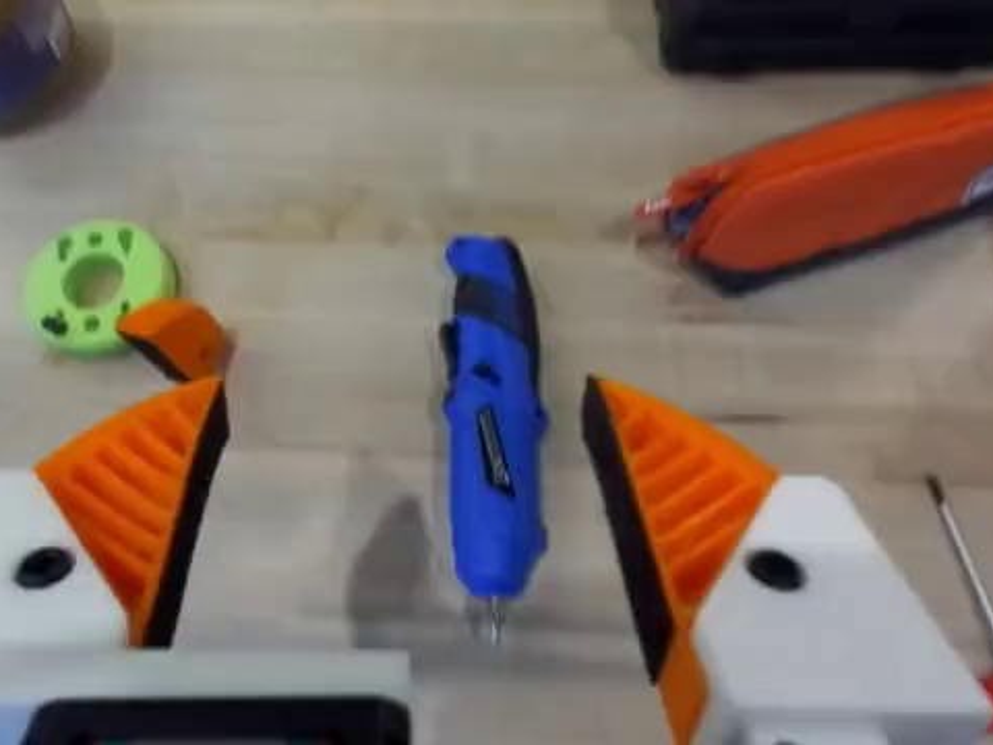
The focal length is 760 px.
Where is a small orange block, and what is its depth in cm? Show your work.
Pixel: (176, 338)
Opposite edges: (155, 364), (205, 309)
Size in the image = √((205 − 155)² + (364 − 309)²) = 74 px
Physical size ≈ 4.1 cm
Distance from the camera = focal length × physical size ÷ size in the image = 760 × 4.1 ÷ 74 = 42.1 cm
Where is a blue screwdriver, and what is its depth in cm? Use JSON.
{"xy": [493, 433], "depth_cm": 38.7}
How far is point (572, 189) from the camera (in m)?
0.482
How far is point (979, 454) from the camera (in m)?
0.412
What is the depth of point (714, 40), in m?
0.474
